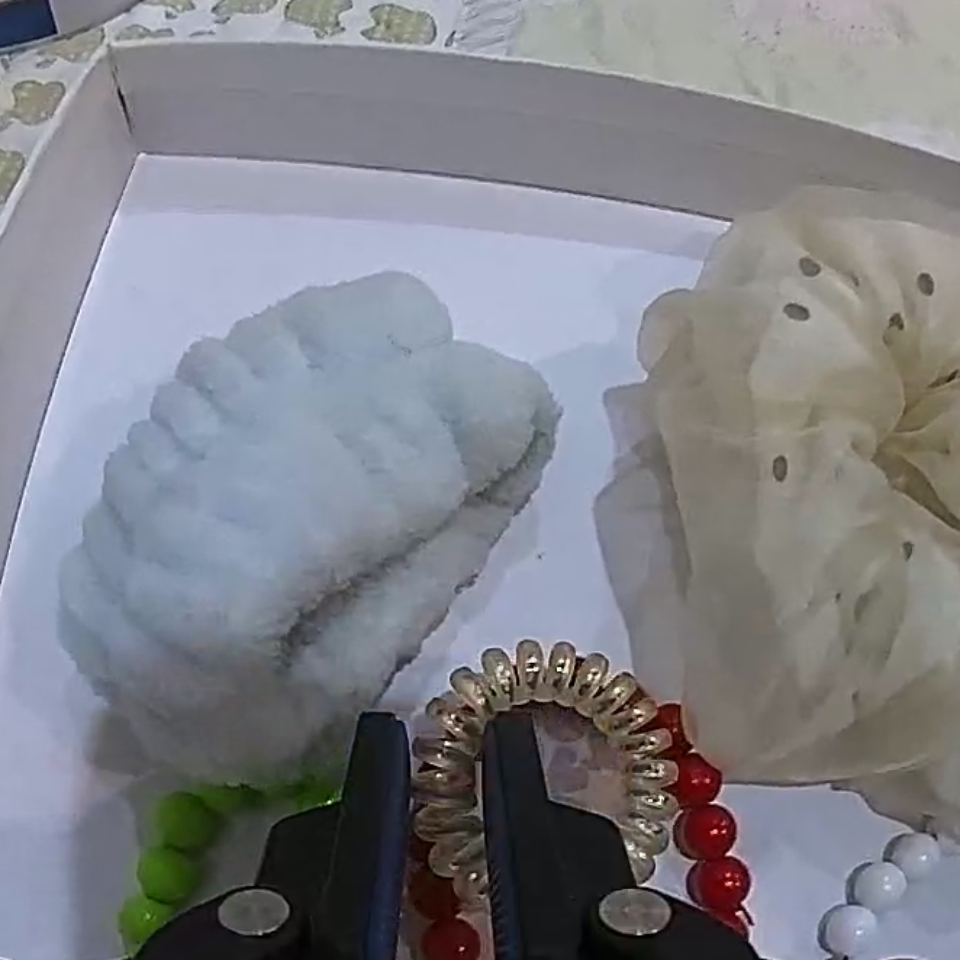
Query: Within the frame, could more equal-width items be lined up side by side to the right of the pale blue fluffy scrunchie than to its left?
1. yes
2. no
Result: 1
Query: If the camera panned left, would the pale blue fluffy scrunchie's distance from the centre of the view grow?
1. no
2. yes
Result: 1
